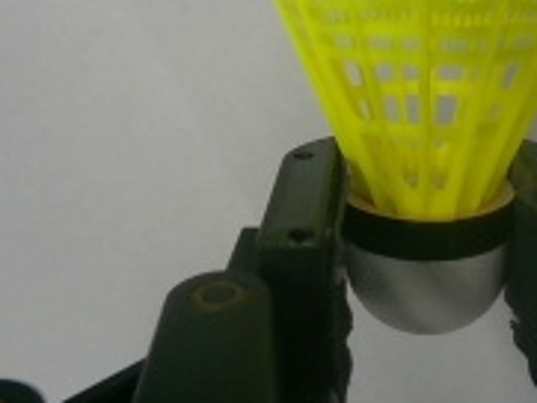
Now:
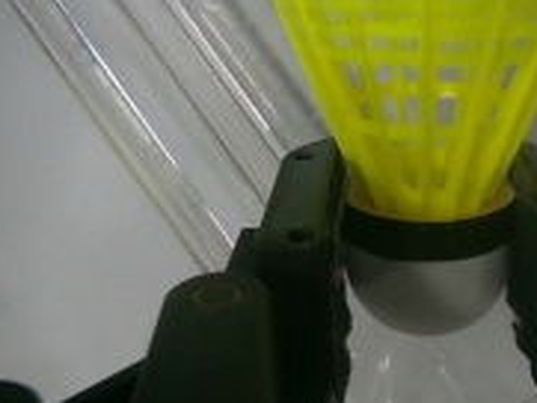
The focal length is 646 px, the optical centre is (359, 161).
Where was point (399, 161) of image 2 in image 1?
moved
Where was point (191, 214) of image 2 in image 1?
out of view
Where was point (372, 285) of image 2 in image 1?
on the gripper
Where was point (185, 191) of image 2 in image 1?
out of view
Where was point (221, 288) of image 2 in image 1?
on the gripper
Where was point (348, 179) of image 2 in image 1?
on the gripper
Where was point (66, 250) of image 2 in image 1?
out of view
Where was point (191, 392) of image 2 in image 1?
on the gripper
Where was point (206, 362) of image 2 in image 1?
on the gripper
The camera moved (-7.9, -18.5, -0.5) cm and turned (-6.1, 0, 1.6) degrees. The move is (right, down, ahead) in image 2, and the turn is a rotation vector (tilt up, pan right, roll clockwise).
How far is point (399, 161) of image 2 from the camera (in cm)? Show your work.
In image 1: it moved, so can't triangulate
Depth ≈ 8.6 cm
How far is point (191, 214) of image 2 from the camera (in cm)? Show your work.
In image 1: out of view, so can't triangulate
Depth ≈ 18.0 cm
